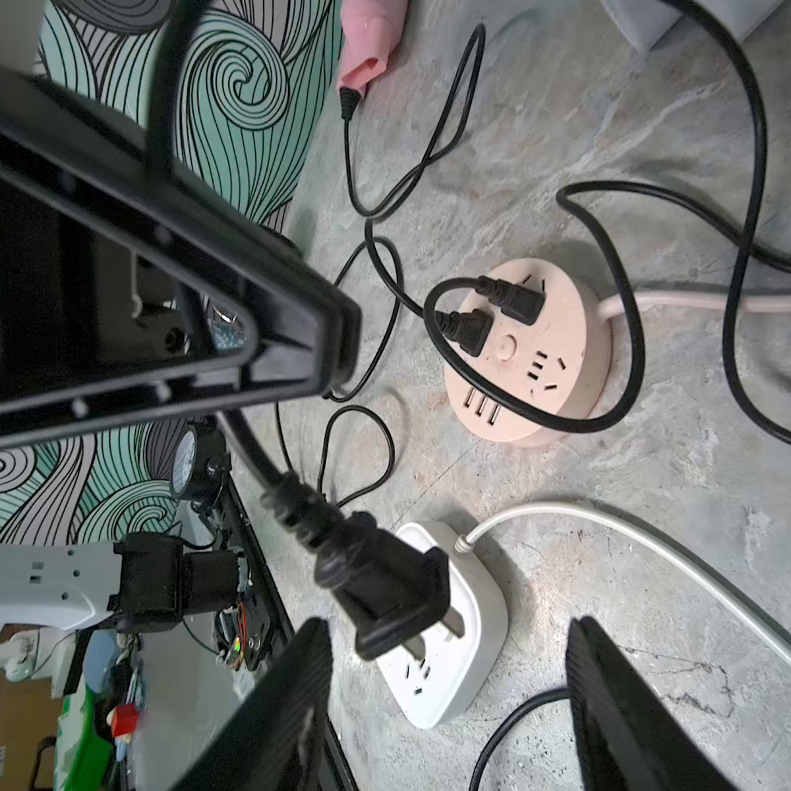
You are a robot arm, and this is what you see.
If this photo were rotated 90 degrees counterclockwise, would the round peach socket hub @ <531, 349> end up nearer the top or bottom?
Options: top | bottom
top
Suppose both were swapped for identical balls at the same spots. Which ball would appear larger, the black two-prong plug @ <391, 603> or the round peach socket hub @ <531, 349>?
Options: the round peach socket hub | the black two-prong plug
the black two-prong plug
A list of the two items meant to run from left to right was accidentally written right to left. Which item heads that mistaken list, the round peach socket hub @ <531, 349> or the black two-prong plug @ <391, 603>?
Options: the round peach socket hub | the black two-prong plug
the round peach socket hub
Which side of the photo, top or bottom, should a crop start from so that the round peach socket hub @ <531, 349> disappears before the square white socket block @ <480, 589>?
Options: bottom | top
top
